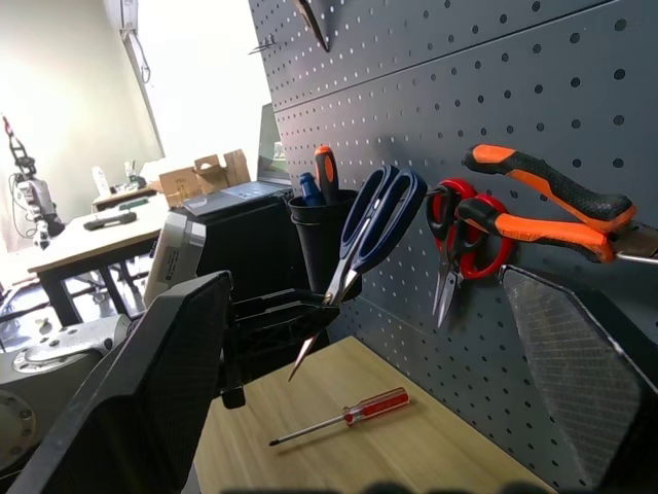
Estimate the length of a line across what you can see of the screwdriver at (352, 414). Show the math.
Real size: about 17.7 cm
Edge pixels: (271, 445), (407, 394)
Apparent size = sqrt((407 - 271)^2 + (445 - 394)^2) = 145 px
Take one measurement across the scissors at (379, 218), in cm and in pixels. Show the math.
Real size: about 10.5 cm
Edge pixels: (332, 305), (406, 169)
Apparent size = sqrt((406 - 332)^2 + (305 - 169)^2) = 155 px
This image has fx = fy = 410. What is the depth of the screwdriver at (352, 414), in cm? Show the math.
Distance from the camera = focal length * real size / apparent size = 410 * 17.7 / 145 = 50.0 cm
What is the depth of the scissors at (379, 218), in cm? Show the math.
Distance from the camera = focal length * real size / apparent size = 410 * 10.5 / 155 = 27.8 cm
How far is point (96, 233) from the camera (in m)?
1.324
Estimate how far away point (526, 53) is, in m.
0.251
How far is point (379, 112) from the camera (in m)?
0.413
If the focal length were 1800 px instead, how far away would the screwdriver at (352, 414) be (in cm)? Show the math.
Distance from the camera = focal length * real size / apparent size = 1800 * 17.7 / 145 = 219.7 cm
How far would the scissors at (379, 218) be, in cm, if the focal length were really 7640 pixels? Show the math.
Distance from the camera = focal length * real size / apparent size = 7640 * 10.5 / 155 = 517.5 cm
